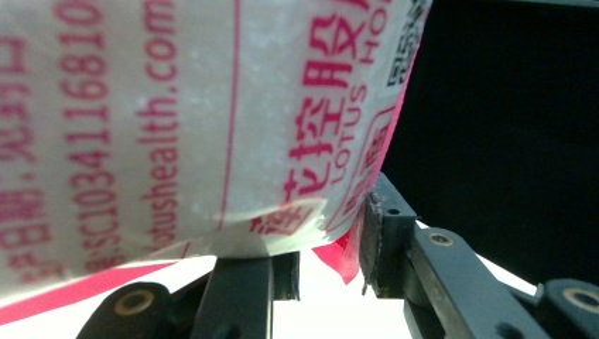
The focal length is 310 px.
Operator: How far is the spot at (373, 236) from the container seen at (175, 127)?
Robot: About 5.5 centimeters
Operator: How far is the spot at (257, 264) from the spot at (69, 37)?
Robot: About 4.9 centimeters
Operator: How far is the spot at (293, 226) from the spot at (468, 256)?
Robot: About 3.8 centimeters
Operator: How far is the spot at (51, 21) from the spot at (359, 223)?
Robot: About 7.5 centimeters
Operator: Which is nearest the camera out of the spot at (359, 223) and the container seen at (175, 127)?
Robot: The container seen at (175, 127)
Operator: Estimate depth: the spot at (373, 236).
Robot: About 7.8 centimeters
